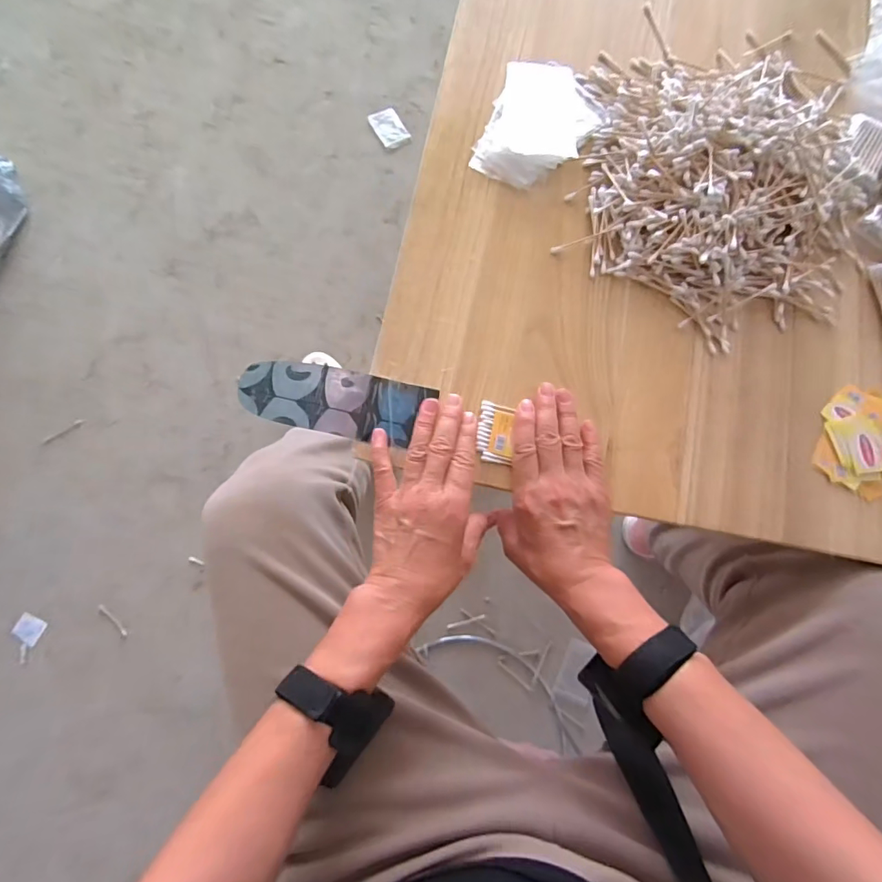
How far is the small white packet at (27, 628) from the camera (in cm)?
87.5
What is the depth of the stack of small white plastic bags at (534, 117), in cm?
49.9
